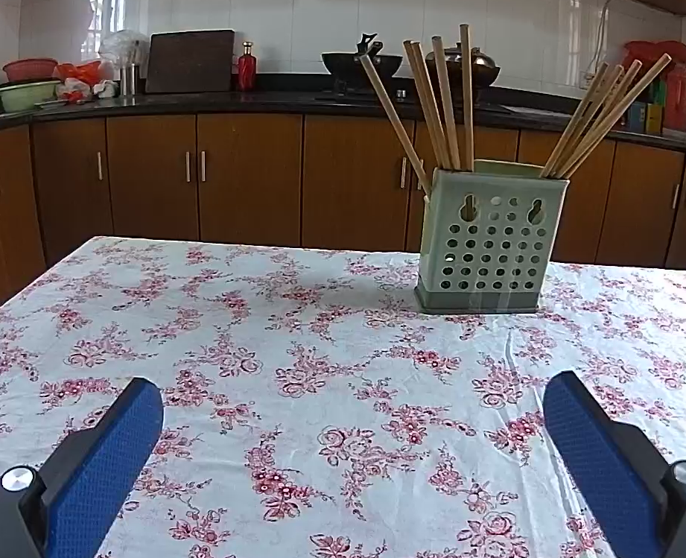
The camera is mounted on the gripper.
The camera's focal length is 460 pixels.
Input: Check if the spot at [538, 312] is closer to camera than the spot at [121, 249]. (yes/no)
Output: Yes
Input: Distance of the spot at [538, 312] relative to the spot at [16, 120]? Measure in inches. A rough figure will do.
Output: Approximately 72 inches
Input: Estimate how far the spot at [121, 249] lies from the spot at [550, 524] in the physical scene. Measure in inches. A rough figure will do.
Output: Approximately 21 inches
Input: Need the farther of the spot at [270, 343] and the spot at [16, 120] from the camera.
Output: The spot at [16, 120]
